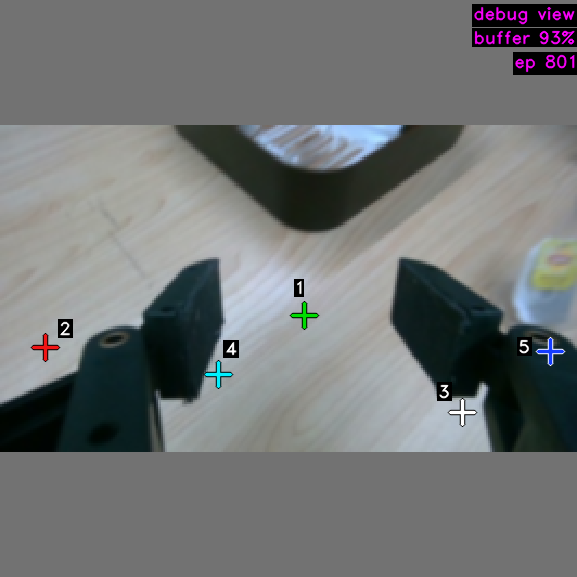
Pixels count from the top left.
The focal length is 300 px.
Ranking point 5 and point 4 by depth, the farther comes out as point 4.
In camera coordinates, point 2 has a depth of 200 mm.
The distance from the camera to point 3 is 184 mm.
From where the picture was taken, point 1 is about 215 mm away.
